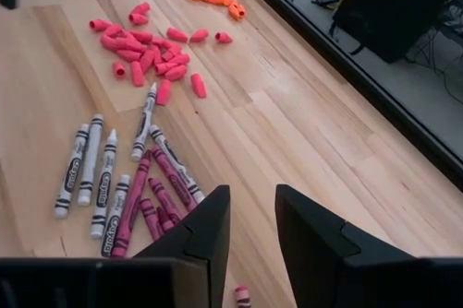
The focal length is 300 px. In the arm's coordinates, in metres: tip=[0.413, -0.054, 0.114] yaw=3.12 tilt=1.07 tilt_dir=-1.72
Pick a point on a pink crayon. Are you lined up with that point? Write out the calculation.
Pink crayon: pixel (133, 196)
Going straight down, the gripper lands at: (201, 285)
Offset right in the picture ≈ -0.054 m
Offset up in the picture ≈ 0.054 m
Picture right, in the arm's axes = (cos(yaw), sin(yaw)) = (cos(3.12), sin(3.12)) = (-1.000, 0.022)
Picture up, in the arm's axes = (-sin(yaw), cos(yaw)) = (-0.022, -1.000)
Move = offset right × picture right + offset up × picture up = -0.054 × (-1.000, 0.022) + 0.054 × (-0.022, -1.000) = (0.053, -0.055) m
Target = tip + move = (0.413, -0.054) + (0.053, -0.055) = (0.466, -0.109) m
Distance to move = √(0.053² + (-0.055)²) = 0.076 m
Lined up (within 0.02 m)? 0.076 ≥ 0.02, so no
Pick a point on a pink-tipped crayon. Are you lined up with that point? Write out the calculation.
Pink-tipped crayon: pixel (160, 193)
Going straight down, the gripper lands at: (201, 285)
Offset right in the picture ≈ -0.036 m
Offset up in the picture ≈ 0.061 m
Picture right, in the arm's axes = (cos(yaw), sin(yaw)) = (cos(3.12), sin(3.12)) = (-1.000, 0.022)
Picture up, in the arm's axes = (-sin(yaw), cos(yaw)) = (-0.022, -1.000)
Move = offset right × picture right + offset up × picture up = -0.036 × (-1.000, 0.022) + 0.061 × (-0.022, -1.000) = (0.035, -0.062) m
Target = tip + move = (0.413, -0.054) + (0.035, -0.062) = (0.448, -0.116) m
Distance to move = √(0.035² + (-0.062)²) = 0.071 m
Lined up (within 0.02 m)? 0.071 ≥ 0.02, so no
